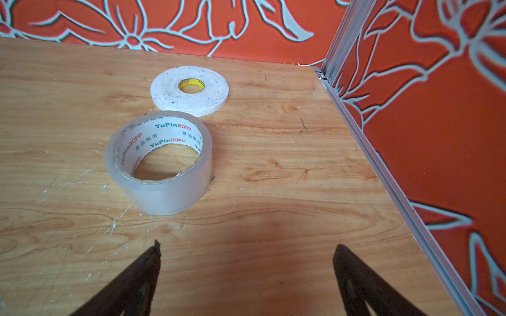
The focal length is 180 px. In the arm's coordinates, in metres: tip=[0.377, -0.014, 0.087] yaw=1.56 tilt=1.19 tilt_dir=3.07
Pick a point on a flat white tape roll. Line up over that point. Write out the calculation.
Flat white tape roll: pixel (164, 90)
Where the gripper would land: (236, 280)
Offset right in the image ≈ -0.130 m
Offset up in the image ≈ 0.236 m
Image right, in the arm's axes = (cos(yaw), sin(yaw)) = (cos(1.56), sin(1.56)) = (0.011, 1.000)
Image up, in the arm's axes = (-sin(yaw), cos(yaw)) = (-1.000, 0.011)
Move = offset right × image right + offset up × image up = -0.130 × (0.011, 1.000) + 0.236 × (-1.000, 0.011) = (-0.237, -0.127) m
New position = tip + move = (0.377, -0.014) + (-0.237, -0.127) = (0.140, -0.141) m
Length of the move = √((-0.237)² + (-0.127)²) = 0.269 m
Lined up already (within 0.02 m)? 0.269 ≥ 0.02, so no
